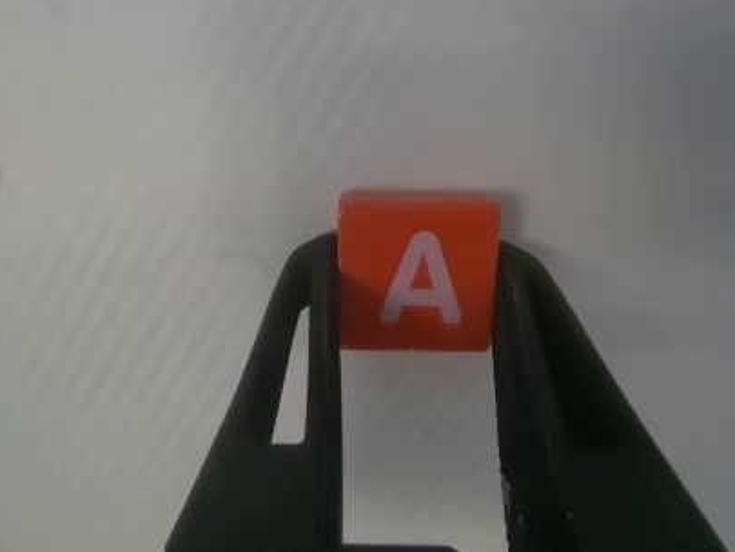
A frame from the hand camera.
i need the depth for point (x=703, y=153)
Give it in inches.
Around 4.8 inches.
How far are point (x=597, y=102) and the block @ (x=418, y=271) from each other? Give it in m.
It's about 0.051 meters.
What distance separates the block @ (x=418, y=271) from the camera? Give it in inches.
Close to 4.4 inches.
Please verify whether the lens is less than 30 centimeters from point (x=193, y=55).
Yes.
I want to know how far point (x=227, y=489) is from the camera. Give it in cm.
7.3 centimeters.
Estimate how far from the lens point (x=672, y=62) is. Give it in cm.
Maybe 11.7 centimeters.
